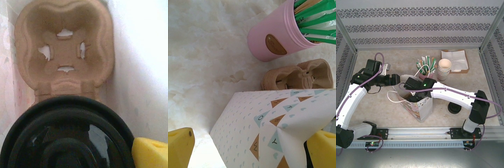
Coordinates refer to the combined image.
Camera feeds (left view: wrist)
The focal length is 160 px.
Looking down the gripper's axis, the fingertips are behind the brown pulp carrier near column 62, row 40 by 0.15 metres.
